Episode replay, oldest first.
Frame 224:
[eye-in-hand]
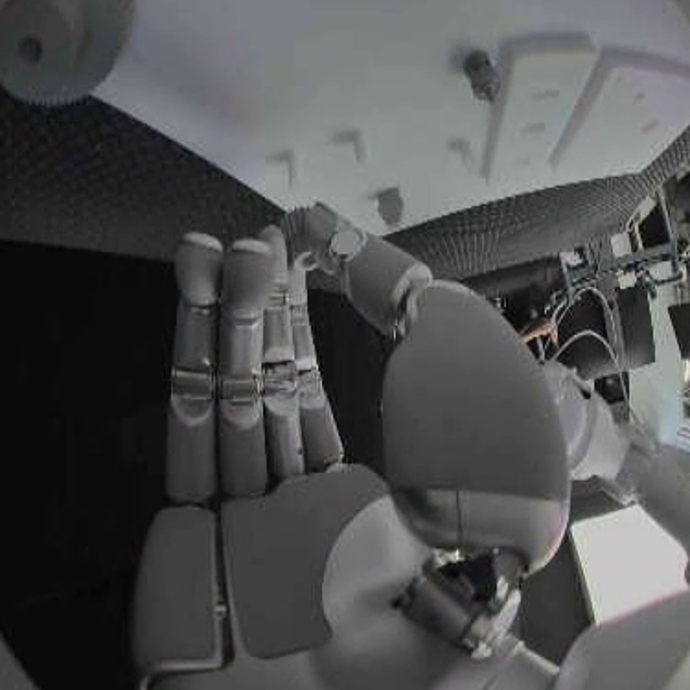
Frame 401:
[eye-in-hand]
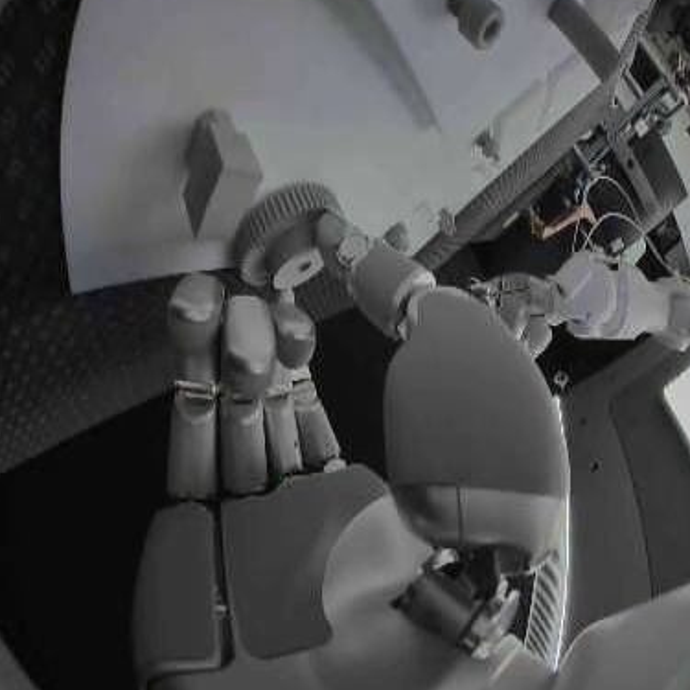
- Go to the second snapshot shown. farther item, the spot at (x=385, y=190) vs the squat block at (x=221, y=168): The spot at (x=385, y=190)
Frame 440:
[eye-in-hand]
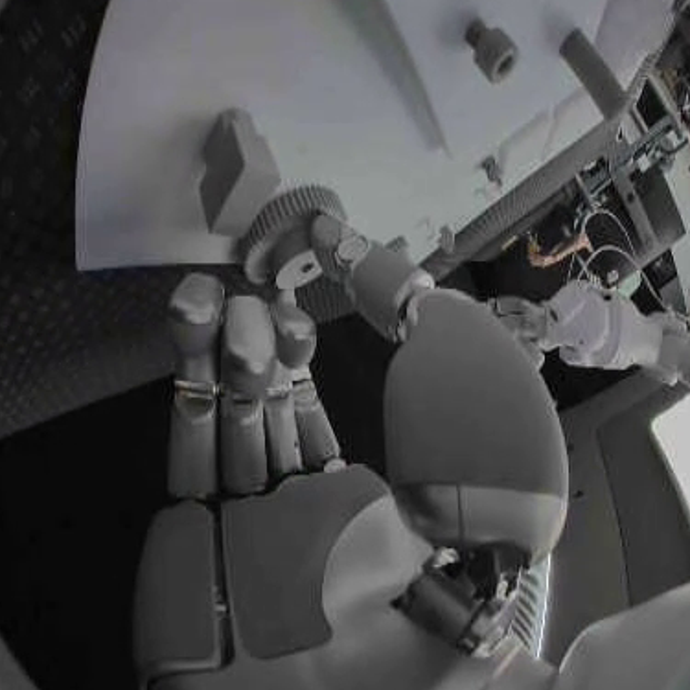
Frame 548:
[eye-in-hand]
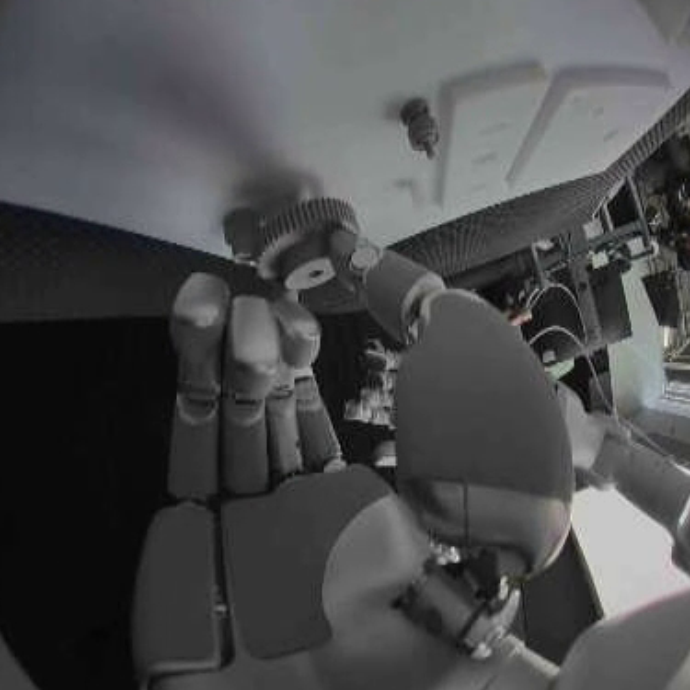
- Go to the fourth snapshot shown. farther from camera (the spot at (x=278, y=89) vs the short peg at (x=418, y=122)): The short peg at (x=418, y=122)
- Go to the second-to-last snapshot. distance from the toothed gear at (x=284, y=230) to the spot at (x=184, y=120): 0.061 meters
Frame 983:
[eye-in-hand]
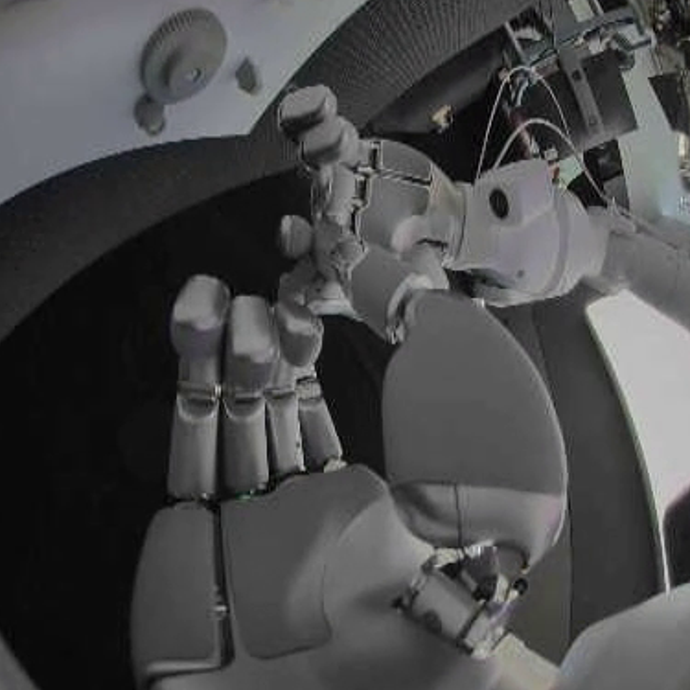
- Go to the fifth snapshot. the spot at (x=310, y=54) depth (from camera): 0.185 meters
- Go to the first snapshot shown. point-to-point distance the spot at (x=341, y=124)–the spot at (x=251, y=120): 0.047 meters
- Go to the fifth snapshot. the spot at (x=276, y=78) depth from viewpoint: 0.192 meters
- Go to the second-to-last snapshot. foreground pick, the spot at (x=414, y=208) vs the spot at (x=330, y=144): The spot at (x=330, y=144)
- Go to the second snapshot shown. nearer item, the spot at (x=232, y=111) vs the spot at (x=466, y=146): The spot at (x=232, y=111)
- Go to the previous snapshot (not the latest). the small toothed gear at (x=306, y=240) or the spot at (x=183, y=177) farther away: The small toothed gear at (x=306, y=240)
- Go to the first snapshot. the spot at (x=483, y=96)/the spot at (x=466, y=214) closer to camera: The spot at (x=483, y=96)
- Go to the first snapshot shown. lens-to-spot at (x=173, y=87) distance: 0.066 meters
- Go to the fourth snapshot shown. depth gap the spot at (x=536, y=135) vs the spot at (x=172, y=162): 0.029 meters
